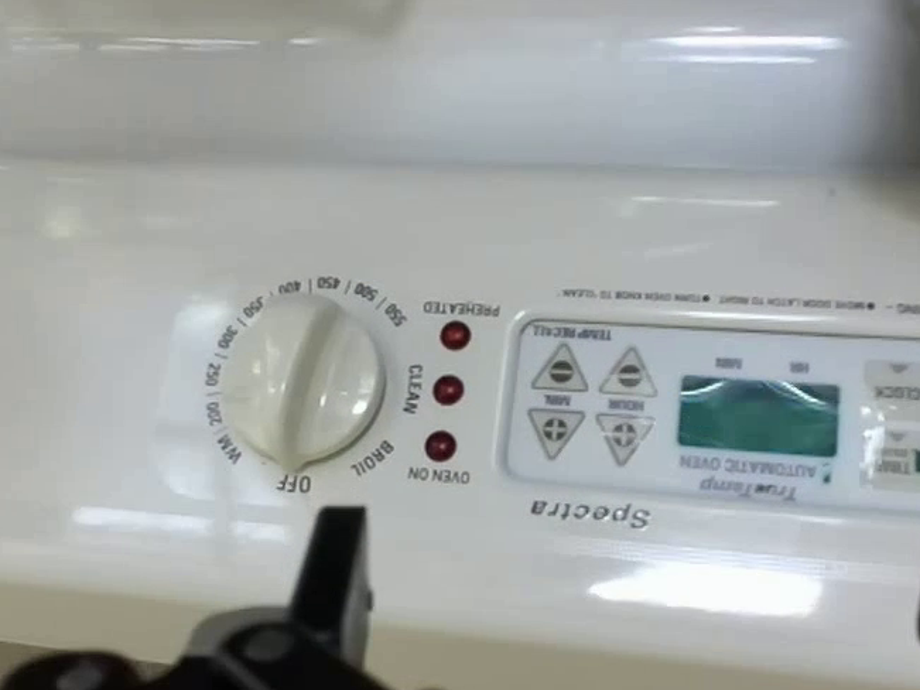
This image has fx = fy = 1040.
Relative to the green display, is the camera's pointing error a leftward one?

Yes.

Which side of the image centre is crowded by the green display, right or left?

Right.

